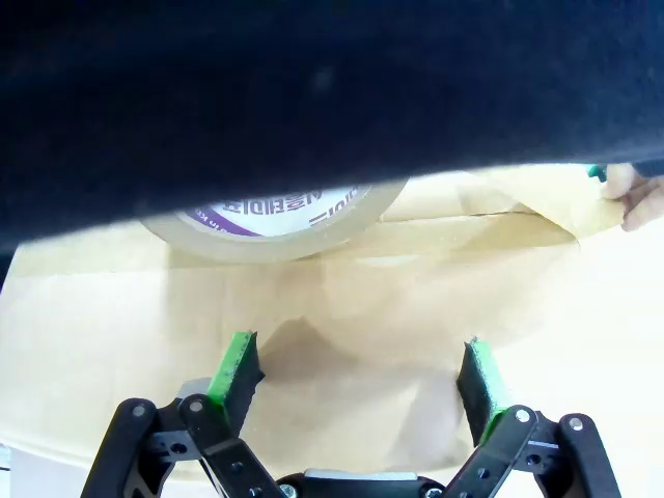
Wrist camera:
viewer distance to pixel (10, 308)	27.1 cm.
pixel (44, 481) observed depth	18.9 cm.
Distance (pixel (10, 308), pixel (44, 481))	17.5 cm.
